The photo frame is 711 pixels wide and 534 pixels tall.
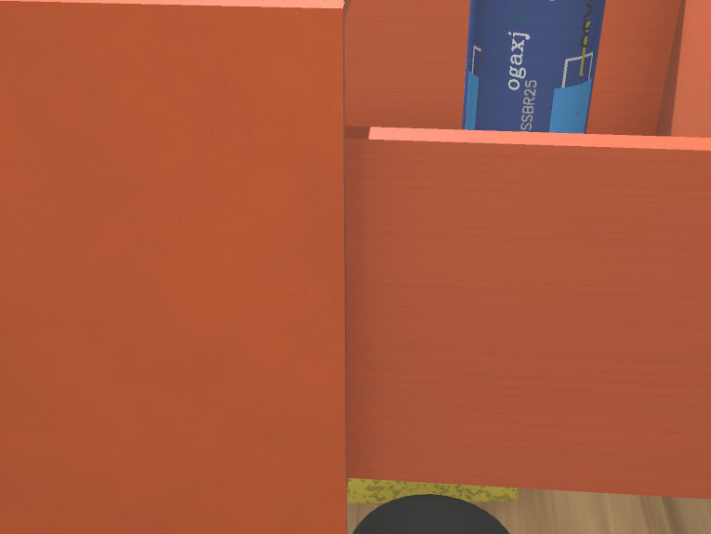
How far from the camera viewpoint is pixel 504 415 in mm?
269

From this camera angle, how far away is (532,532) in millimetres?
462

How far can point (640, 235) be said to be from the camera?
9.20 inches

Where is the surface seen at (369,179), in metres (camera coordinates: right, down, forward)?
(0.004, -0.023, 0.231)

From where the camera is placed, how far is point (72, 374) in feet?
0.86

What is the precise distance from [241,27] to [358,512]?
33.0 centimetres

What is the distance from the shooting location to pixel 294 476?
0.28m

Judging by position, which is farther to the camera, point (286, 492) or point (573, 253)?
point (286, 492)

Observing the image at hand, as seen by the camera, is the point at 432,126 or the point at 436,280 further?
the point at 432,126

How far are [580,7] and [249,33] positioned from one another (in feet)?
0.58

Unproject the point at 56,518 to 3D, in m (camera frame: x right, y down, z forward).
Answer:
(-0.099, 0.084, 0.295)

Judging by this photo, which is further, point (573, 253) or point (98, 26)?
point (573, 253)

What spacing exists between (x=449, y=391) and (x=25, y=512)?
14.7cm

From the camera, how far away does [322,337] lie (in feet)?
0.81

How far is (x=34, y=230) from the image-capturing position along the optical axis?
0.24 m

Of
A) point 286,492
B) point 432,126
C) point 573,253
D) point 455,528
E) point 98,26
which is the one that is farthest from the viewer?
point 432,126

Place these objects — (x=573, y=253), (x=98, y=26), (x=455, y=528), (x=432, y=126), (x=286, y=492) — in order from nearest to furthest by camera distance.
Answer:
(x=98, y=26) < (x=573, y=253) < (x=286, y=492) < (x=455, y=528) < (x=432, y=126)

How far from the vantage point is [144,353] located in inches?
10.03

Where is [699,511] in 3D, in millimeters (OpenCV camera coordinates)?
(163, 115, 420)

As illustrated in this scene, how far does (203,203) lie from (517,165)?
8.1 cm

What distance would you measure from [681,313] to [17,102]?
18.3 cm

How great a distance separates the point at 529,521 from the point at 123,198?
0.32 metres

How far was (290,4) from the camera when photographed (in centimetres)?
20.1
